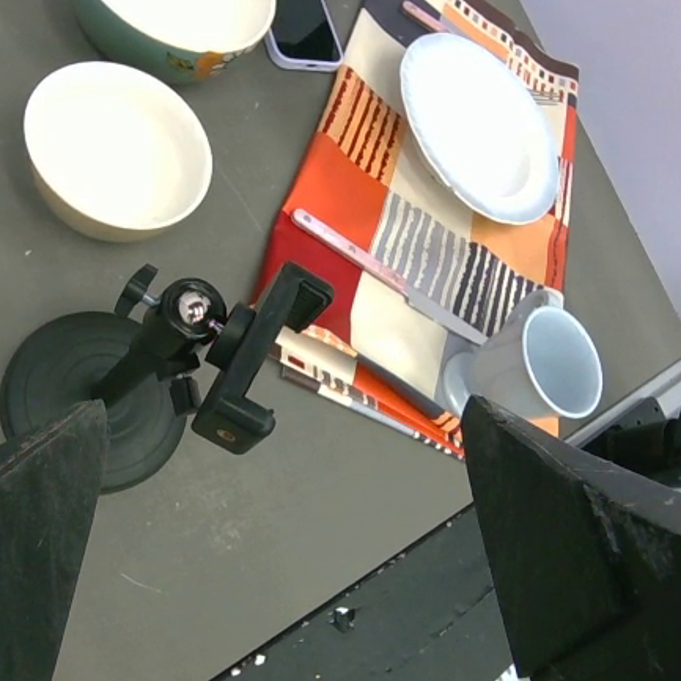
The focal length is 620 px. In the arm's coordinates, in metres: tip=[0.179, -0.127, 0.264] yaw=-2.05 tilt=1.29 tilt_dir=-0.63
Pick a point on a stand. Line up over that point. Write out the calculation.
Stand: pixel (184, 351)
Spot straight below the gripper: (83, 511)
Gap right in the picture ≈ 0.005 m
Gap up in the picture ≈ 0.047 m
Picture right, in the arm's axes = (cos(yaw), sin(yaw)) = (cos(-2.05), sin(-2.05)) = (-0.461, -0.887)
Picture up, in the arm's axes = (-sin(yaw), cos(yaw)) = (0.887, -0.461)
Move = gap right · picture right + gap up · picture up = 0.005 · (-0.461, -0.887) + 0.047 · (0.887, -0.461) = (0.039, -0.026) m
New position = tip + move = (0.179, -0.127) + (0.039, -0.026) = (0.218, -0.153) m
Length of the move = √(0.039² + (-0.026)²) = 0.047 m
Already lined up (within 0.02 m)? 0.047 ≥ 0.02, so no
